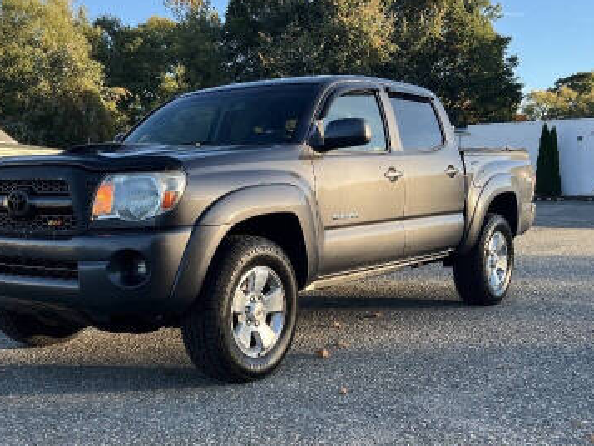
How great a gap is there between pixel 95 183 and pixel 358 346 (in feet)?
7.84

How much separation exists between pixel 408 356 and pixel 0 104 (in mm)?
54717

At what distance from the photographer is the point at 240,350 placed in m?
4.57

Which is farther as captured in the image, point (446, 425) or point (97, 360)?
point (97, 360)

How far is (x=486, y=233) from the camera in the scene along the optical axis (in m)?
7.19

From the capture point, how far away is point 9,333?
546 cm

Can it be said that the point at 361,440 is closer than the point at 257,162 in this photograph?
Yes

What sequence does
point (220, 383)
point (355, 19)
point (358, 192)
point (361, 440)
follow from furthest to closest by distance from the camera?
1. point (355, 19)
2. point (358, 192)
3. point (220, 383)
4. point (361, 440)

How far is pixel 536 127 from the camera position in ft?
122

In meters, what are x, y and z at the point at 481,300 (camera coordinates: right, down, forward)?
(1.68, 0.71, 7.38)

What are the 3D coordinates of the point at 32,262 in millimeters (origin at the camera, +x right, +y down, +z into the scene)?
(-1543, 227, 4502)

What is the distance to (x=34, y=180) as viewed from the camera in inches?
180

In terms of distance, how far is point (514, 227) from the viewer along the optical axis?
8029 millimetres

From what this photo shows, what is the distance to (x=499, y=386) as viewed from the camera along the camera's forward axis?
474 centimetres

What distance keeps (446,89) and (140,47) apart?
2414 cm

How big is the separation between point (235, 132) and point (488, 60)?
44.4m

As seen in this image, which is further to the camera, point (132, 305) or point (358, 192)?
point (358, 192)

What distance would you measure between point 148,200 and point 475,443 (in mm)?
2068

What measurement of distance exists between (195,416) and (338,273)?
1753 mm

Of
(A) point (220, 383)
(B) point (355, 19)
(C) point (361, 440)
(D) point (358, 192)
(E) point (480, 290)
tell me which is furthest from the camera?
(B) point (355, 19)

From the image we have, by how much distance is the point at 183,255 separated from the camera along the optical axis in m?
4.28

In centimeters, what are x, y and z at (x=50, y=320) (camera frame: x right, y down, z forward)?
(-164, 65, 515)

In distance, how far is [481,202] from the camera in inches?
280
